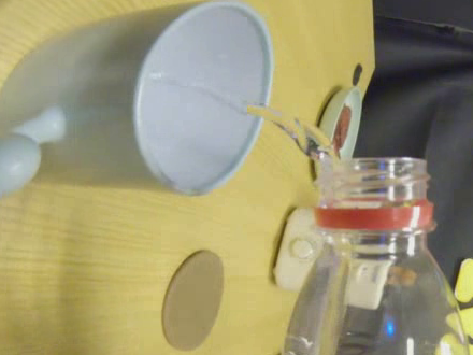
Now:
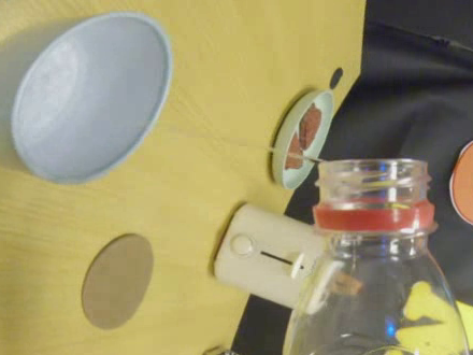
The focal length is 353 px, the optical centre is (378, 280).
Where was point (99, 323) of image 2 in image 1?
[180, 345]
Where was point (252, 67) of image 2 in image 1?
[287, 69]
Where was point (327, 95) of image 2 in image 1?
[354, 92]
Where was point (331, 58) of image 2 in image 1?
[351, 56]
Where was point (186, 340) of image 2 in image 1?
[254, 350]
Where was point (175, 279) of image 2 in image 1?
[243, 290]
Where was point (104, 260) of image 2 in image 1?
[180, 281]
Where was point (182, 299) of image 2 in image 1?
[251, 310]
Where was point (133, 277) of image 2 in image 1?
[207, 293]
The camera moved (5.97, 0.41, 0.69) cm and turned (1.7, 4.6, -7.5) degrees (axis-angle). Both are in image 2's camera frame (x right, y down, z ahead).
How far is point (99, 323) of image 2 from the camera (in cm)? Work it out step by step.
Match in image 1: (180, 345)
Lens distortion: too large to triangulate
Estimated depth ≈ 28.1 cm
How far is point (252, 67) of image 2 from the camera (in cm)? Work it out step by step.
Match in image 1: (287, 69)
Lens distortion: too large to triangulate
Estimated depth ≈ 35.9 cm
